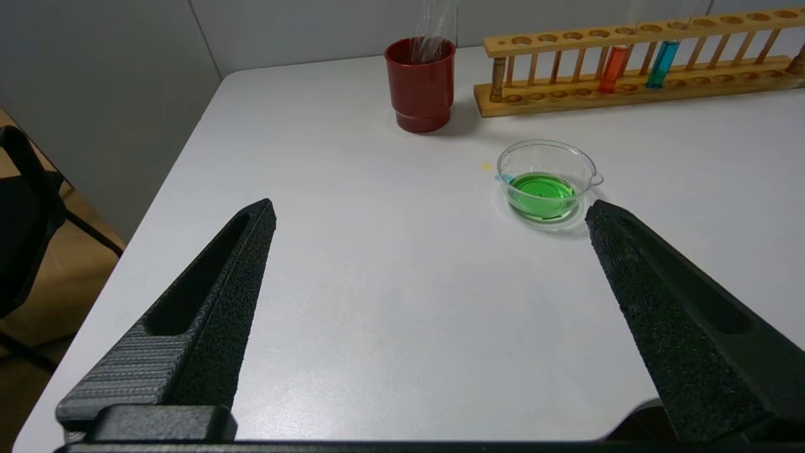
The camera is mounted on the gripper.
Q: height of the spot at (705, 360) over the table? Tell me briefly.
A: Its height is 210 millimetres.
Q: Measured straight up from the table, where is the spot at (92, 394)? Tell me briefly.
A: It's 224 millimetres up.
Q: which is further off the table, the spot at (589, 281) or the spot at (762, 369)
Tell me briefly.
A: It's the spot at (762, 369).
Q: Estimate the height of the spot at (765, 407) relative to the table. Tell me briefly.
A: Its height is 216 millimetres.
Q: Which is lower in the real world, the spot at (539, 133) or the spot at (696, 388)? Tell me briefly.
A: It's the spot at (539, 133).
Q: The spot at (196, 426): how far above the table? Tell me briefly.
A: It's 224 millimetres up.
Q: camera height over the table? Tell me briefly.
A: The camera is at 286 millimetres.
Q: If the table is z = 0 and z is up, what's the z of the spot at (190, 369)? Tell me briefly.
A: Its height is 218 millimetres.
